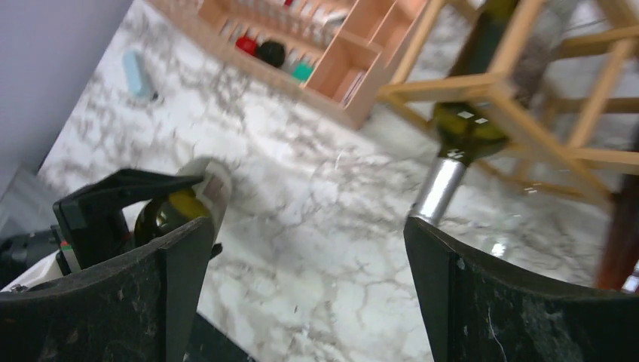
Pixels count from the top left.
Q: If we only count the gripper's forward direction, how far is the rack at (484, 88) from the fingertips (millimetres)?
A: About 95 millimetres
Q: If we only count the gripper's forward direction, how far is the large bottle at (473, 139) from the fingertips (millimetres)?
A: About 119 millimetres
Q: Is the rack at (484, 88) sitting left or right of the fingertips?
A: Right
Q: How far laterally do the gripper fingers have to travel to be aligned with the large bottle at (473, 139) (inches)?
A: Right: 5.2 inches
